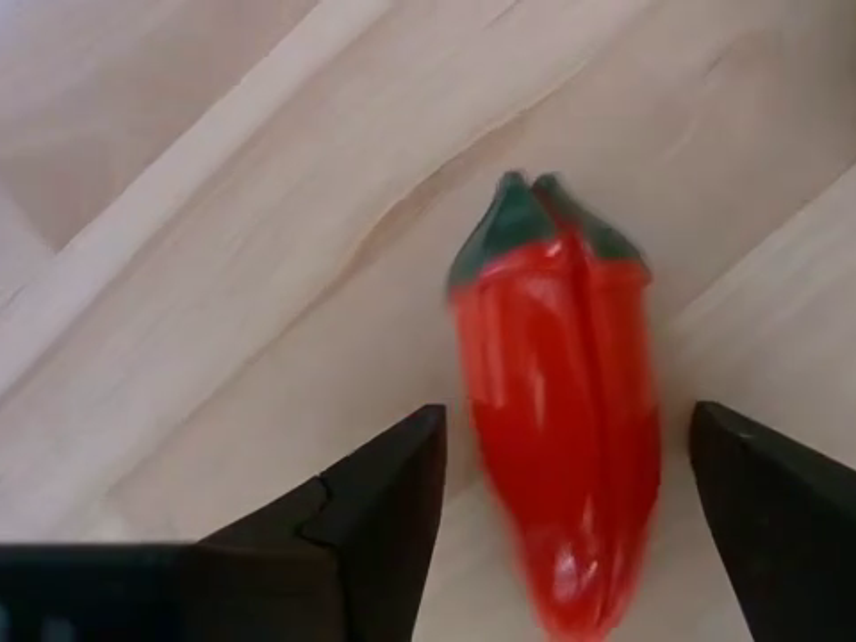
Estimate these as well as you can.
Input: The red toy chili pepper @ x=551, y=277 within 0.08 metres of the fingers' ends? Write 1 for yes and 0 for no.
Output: 1
